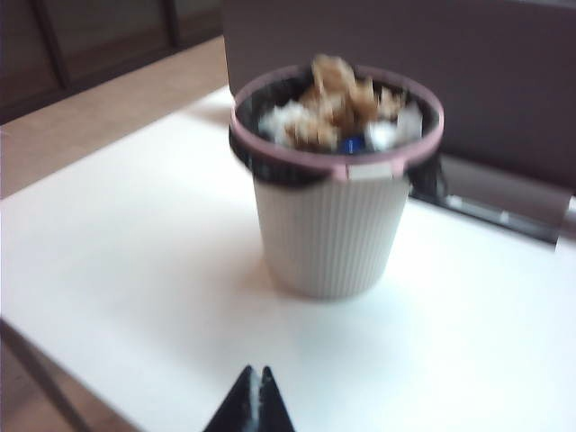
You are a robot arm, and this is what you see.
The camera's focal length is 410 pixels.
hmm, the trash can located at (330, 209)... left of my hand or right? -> Right, that's it.
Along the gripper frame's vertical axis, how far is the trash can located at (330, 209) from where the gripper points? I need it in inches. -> Shift 5.8in down.
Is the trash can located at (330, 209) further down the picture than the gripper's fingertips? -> No.
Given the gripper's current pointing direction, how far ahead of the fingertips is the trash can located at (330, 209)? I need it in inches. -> 12.7in from the fingertips.
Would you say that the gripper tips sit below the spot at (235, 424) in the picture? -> No.
